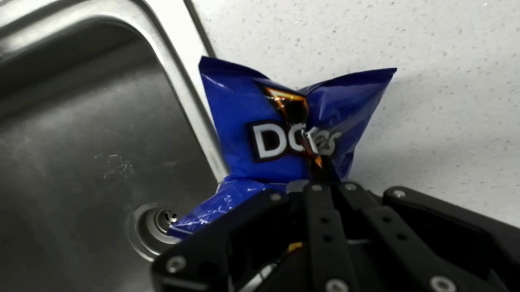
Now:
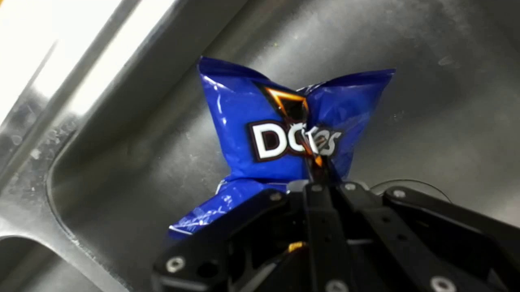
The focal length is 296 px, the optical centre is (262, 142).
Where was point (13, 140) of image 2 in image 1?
out of view
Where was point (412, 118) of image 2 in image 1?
[180, 168]
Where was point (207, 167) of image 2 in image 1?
[36, 149]
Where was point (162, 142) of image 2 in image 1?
[4, 120]
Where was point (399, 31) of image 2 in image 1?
[182, 114]
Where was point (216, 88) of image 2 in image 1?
moved
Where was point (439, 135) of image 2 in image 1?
[193, 184]
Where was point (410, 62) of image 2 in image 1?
[184, 134]
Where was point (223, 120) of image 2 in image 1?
moved
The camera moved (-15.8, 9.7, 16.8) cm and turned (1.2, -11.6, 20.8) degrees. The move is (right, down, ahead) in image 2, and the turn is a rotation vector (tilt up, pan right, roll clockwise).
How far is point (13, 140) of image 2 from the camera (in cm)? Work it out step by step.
Match in image 1: out of view, so can't triangulate
Estimated depth ≈ 21.5 cm
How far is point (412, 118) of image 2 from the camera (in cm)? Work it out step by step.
Match in image 1: (180, 168)
Lens distortion: small
Without the rotation = (180, 168) rotated by (-1.2, 11.6, -20.8) degrees = (256, 189)
Parallax in x = 256 - 412 = -156 px
Pixels from centre = 256 - 262 = -6 px
Depth = (focal length · move right - pixels from centre · move ahead) / parallax = (296 · (-15.8) - (-6) · 16.8) / (-156) = (-4676.8 - (-100.8)) / (-156) = -4576 / (-156) = 29.3 cm
